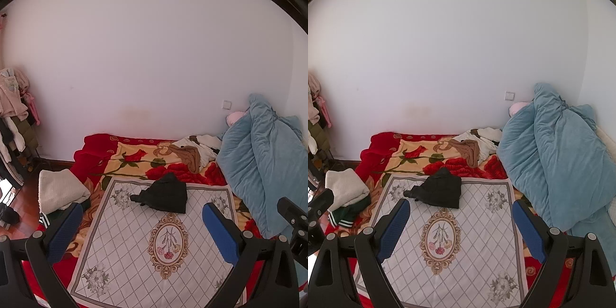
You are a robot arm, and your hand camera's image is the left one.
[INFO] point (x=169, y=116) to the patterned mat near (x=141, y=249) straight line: 99.5 cm
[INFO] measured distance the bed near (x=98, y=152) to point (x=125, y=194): 49.8 cm
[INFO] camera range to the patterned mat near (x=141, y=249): 57.0 cm
